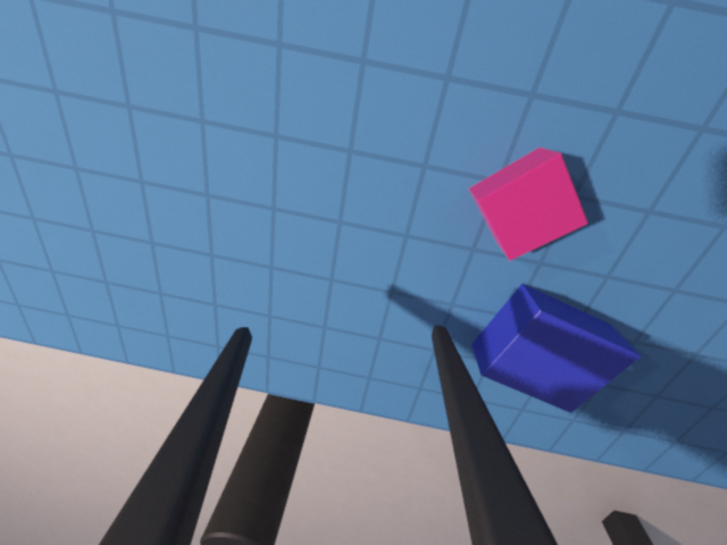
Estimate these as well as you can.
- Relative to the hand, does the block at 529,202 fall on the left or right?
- Pretty sure it's right.
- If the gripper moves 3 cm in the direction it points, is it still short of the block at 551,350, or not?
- no
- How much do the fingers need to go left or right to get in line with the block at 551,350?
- Roughly 11.8 cm to the right.
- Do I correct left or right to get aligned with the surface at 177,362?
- The answer is left.
